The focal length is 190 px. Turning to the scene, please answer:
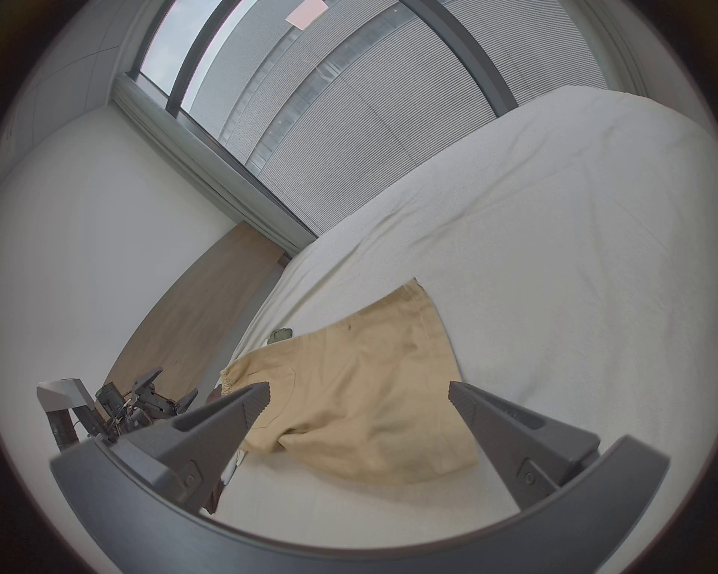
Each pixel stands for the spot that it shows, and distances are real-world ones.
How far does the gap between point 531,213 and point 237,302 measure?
1248 mm

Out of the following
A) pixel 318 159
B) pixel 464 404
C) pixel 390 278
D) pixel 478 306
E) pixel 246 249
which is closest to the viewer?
pixel 464 404

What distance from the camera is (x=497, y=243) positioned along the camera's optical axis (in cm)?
22.2

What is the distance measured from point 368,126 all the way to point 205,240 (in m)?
1.20

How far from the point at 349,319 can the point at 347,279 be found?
169mm

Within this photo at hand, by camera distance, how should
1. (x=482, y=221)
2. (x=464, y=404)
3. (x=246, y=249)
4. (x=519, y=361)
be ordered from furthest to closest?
1. (x=246, y=249)
2. (x=482, y=221)
3. (x=519, y=361)
4. (x=464, y=404)

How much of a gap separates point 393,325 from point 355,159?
1.05m

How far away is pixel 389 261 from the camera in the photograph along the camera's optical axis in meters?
0.40

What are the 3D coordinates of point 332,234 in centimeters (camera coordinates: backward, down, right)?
(-100.3, -28.5, -13.8)

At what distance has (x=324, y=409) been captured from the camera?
210 millimetres

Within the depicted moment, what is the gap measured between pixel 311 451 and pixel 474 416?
18.0cm

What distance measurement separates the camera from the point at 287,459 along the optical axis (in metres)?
0.20

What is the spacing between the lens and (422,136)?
0.82m

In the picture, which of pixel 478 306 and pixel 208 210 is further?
pixel 208 210

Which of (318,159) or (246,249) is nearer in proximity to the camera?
(318,159)

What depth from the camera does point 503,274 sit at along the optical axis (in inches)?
7.49

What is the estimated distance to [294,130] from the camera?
0.90 meters

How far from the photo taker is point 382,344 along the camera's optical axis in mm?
252

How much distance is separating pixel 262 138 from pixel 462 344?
1442 millimetres

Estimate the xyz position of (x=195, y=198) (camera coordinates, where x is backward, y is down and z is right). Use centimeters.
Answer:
(-104.8, -63.5, -116.2)

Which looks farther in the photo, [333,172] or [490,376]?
[333,172]

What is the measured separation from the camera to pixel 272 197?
3.849 feet

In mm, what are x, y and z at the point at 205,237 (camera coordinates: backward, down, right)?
(-1044, -332, -1003)
